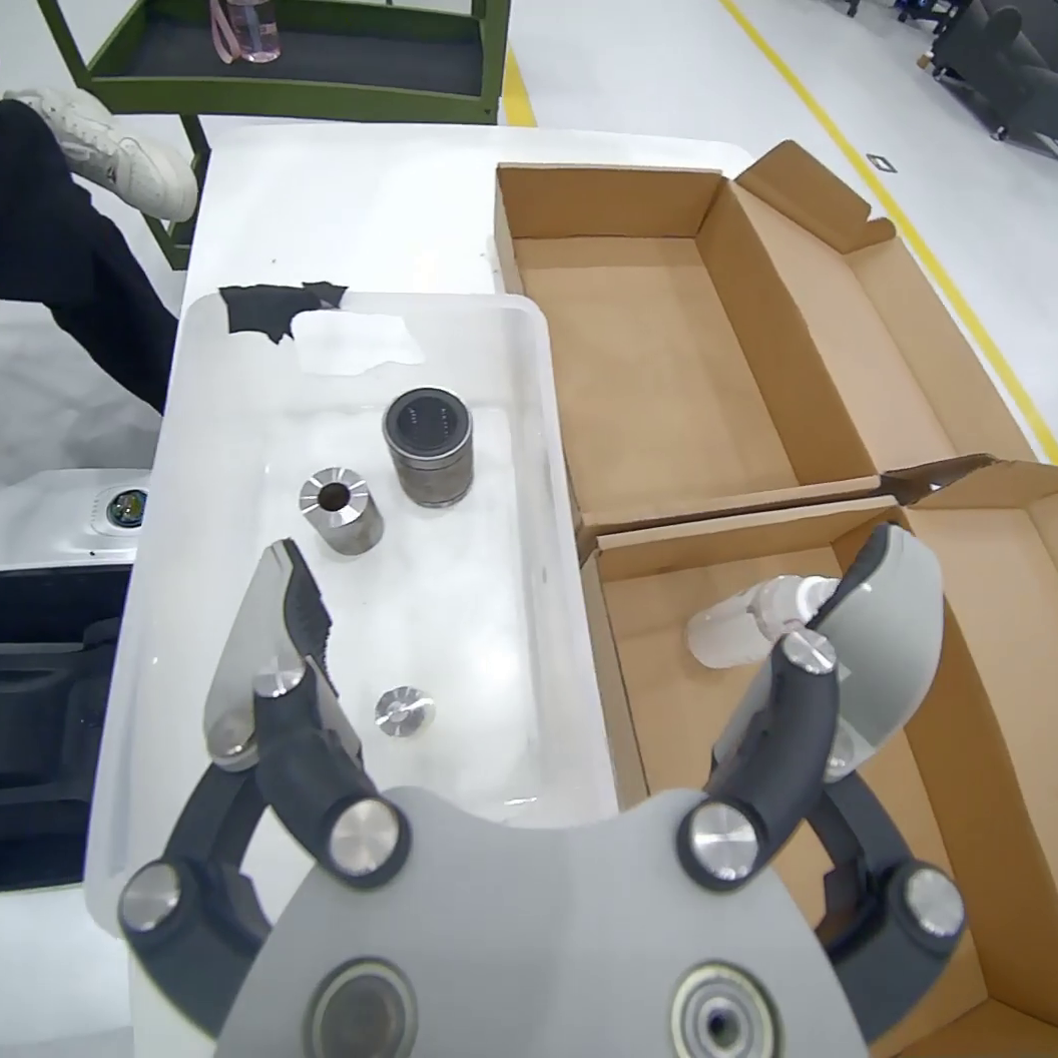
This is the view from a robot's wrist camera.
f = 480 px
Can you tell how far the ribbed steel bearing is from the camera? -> roughly 27 cm
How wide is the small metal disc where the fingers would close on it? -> roughly 3 cm
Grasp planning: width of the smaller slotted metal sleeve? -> roughly 4 cm
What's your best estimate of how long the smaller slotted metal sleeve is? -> roughly 6 cm
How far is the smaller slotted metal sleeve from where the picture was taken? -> roughly 27 cm
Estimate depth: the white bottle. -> roughly 26 cm
